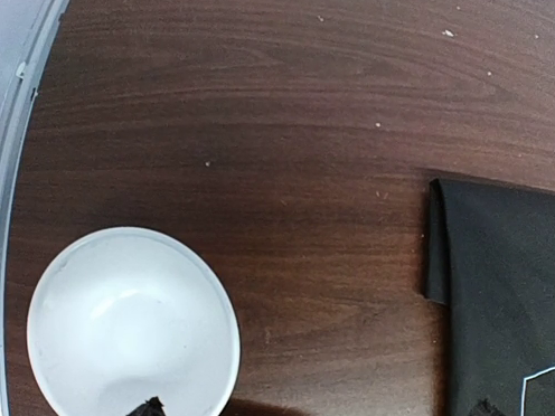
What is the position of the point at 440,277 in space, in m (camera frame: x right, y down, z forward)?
(0.111, 0.047, 0.237)

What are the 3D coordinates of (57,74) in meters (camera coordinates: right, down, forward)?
(-0.181, -0.111, 0.262)

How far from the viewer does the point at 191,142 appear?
0.845 feet

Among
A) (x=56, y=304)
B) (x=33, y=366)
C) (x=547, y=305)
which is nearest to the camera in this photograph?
(x=33, y=366)

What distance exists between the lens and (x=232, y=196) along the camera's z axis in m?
0.251

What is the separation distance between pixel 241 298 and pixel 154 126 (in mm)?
134

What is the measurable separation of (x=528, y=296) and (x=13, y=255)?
391 mm

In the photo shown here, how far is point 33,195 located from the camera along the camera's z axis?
23.7 cm

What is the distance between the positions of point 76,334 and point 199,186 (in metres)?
0.124

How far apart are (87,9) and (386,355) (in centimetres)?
37.5

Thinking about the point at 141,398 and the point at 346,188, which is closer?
the point at 141,398

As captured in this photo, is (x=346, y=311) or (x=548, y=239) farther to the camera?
(x=548, y=239)

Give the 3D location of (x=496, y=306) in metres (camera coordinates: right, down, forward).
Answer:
(0.160, 0.071, 0.237)

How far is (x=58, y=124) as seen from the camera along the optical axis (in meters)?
0.252

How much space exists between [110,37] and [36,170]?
123mm

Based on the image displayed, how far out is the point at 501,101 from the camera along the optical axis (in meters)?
0.298

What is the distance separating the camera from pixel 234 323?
0.176 metres

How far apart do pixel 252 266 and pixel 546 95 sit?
34.1cm

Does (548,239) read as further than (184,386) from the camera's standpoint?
Yes

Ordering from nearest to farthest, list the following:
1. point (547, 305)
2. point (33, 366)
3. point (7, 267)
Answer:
point (33, 366) < point (7, 267) < point (547, 305)

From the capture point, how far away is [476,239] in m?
0.240

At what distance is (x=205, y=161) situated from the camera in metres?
0.255

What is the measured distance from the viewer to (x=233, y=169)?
255mm
